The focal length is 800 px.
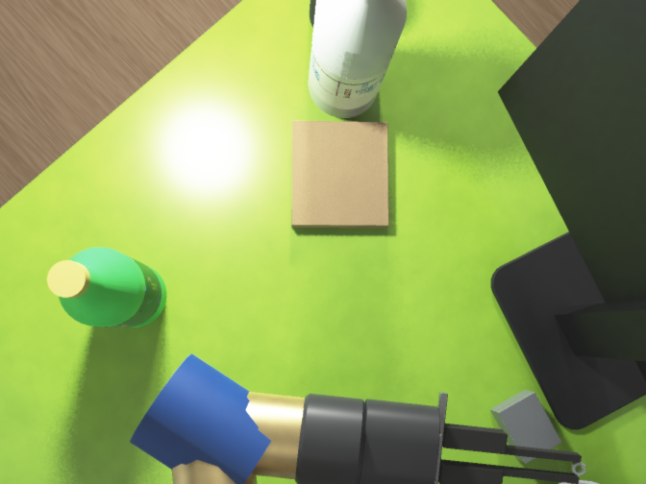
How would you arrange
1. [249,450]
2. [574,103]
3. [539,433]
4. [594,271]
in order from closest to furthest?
[249,450]
[574,103]
[594,271]
[539,433]

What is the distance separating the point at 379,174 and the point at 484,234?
0.153 m

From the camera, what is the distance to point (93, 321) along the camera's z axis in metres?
0.760

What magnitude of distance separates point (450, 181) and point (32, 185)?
50.4cm

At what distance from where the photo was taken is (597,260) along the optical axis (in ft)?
2.769

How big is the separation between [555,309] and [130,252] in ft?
1.700

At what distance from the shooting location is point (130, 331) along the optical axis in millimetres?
955

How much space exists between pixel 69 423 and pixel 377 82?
0.526 m

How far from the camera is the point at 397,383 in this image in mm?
963

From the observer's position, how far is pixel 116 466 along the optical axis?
937 millimetres

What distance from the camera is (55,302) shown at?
954mm

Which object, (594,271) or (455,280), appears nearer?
(594,271)

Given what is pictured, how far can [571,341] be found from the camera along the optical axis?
95.6cm

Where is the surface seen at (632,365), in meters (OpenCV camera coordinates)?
(0.379, 0.152, 0.970)

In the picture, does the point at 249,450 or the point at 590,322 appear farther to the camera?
the point at 590,322

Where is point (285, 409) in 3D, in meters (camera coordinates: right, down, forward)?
(-0.028, 0.124, 0.597)

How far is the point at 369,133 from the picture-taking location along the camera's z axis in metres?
0.972
